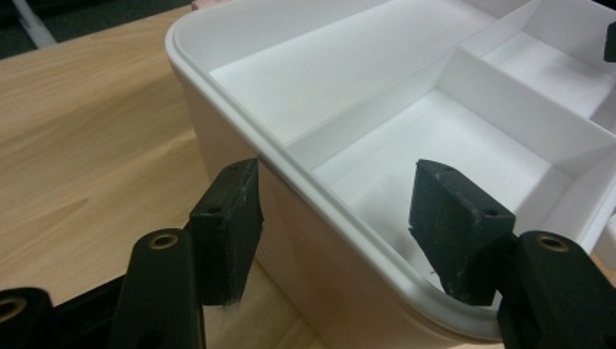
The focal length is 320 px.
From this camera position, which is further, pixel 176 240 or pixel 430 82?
pixel 430 82

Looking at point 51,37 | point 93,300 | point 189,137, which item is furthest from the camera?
point 51,37

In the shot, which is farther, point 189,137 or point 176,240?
point 189,137

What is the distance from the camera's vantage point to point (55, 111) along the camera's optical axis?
264mm

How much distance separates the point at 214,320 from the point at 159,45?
28.7 centimetres

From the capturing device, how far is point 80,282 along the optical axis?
7.28 inches

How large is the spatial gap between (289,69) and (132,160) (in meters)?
0.140

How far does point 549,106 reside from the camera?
0.177 m

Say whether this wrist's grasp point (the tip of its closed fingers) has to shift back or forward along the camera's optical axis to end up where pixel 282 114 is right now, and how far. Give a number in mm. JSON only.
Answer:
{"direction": "forward", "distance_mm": 66}

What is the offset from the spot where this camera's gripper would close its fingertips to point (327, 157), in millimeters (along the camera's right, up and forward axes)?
(1, 17, 57)

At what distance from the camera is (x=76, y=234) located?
0.201m

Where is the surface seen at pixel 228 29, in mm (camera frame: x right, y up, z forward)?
(-45, 83, 180)

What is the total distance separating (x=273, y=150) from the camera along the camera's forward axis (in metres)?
0.096

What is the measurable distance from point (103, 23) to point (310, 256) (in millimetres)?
1729

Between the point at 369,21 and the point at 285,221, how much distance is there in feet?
0.616

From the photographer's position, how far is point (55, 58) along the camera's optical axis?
303 millimetres

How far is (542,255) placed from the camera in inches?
2.37

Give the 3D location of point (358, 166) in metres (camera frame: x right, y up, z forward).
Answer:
(0.027, 0.005, 0.172)

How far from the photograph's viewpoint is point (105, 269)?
19.1 centimetres

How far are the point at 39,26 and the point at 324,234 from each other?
1.702 m

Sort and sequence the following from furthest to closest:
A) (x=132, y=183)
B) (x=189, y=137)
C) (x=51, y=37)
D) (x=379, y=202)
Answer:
(x=51, y=37) → (x=189, y=137) → (x=132, y=183) → (x=379, y=202)

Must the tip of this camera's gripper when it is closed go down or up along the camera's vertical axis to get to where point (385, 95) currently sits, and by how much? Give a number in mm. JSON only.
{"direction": "up", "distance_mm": 51}

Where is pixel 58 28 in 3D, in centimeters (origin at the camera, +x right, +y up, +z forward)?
(-107.2, 63.0, 134.6)

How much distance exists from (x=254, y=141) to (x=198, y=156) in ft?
0.542

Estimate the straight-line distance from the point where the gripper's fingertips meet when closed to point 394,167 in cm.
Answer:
7.2

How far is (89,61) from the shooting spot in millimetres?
306

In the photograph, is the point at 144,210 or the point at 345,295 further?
the point at 144,210
